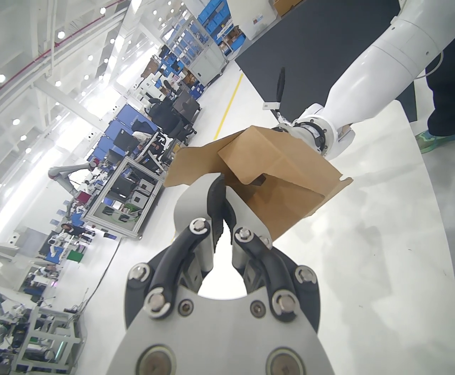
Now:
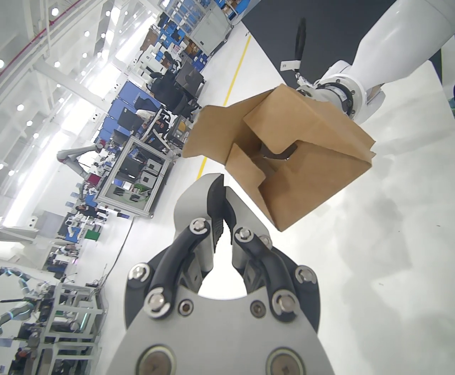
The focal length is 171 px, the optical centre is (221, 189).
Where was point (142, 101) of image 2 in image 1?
[139, 123]
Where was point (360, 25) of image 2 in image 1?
[341, 67]
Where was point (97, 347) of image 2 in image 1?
out of view
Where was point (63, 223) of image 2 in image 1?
[45, 242]
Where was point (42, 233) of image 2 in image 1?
[22, 251]
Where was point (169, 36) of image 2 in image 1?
[169, 66]
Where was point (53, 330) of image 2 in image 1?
[26, 358]
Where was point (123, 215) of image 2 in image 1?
[110, 235]
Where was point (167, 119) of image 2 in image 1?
[163, 141]
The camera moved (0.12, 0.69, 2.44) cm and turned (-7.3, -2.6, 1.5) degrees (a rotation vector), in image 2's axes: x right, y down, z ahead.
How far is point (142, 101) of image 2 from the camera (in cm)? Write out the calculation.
Match in image 1: (139, 123)
Lens distortion: small
With the camera's turn undone = (139, 123) rotated by (7.3, 2.6, -1.5) degrees = (142, 101)
Shift in x = 142 - 142 = 0 px, too small to triangulate
Estimated depth ≈ 381.3 cm
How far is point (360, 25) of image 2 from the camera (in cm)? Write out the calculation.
Match in image 1: (341, 67)
Lens distortion: too large to triangulate
Estimated depth ≈ 66.4 cm
